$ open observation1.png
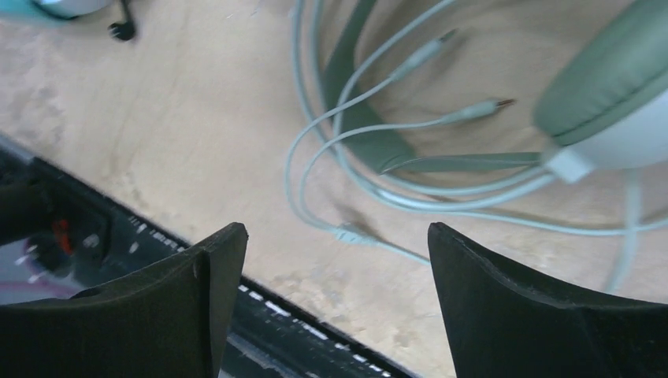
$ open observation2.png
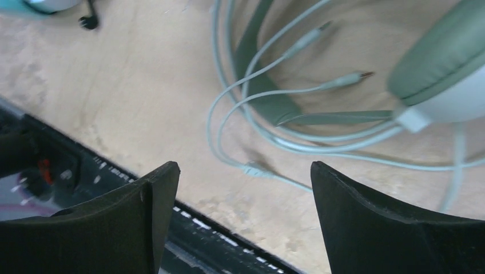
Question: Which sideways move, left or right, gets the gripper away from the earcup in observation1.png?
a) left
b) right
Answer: a)

